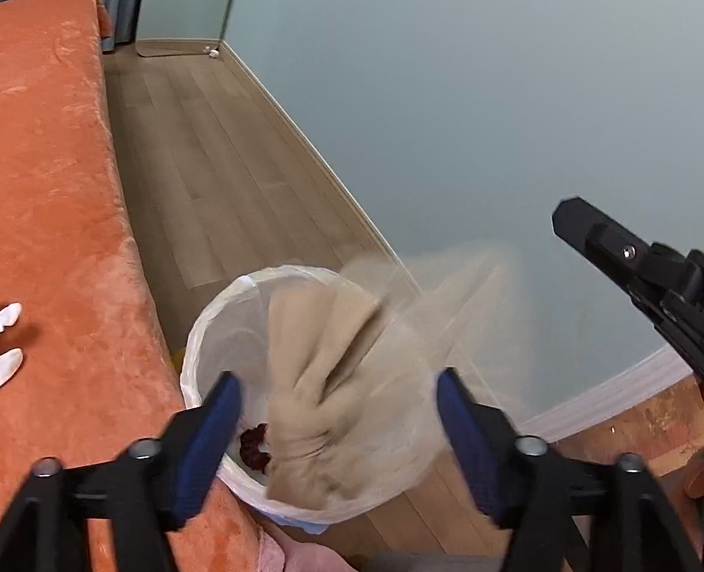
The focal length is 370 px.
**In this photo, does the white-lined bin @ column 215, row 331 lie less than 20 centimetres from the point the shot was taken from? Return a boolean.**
false

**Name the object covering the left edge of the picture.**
It is a soft, plush orange cover, like a blanket or bedspread.

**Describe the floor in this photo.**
The floor is made of brownish wood-look planks.

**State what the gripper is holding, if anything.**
Nothing is clearly held; the jaws are open, with a blurred beige cloth-like item beyond them.

